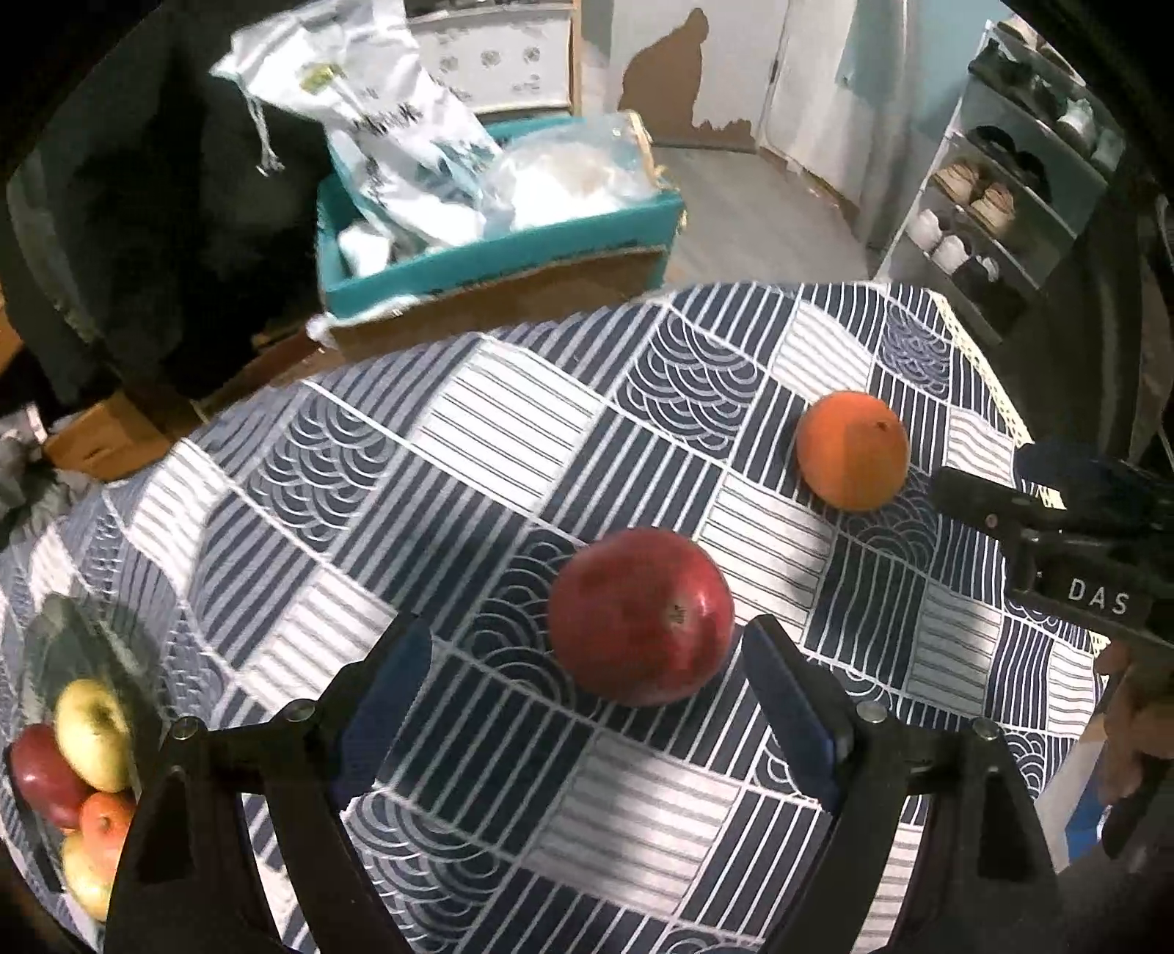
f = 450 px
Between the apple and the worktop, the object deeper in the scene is the worktop.
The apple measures 7 cm across.
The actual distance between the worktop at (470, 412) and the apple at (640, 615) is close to 14 cm.
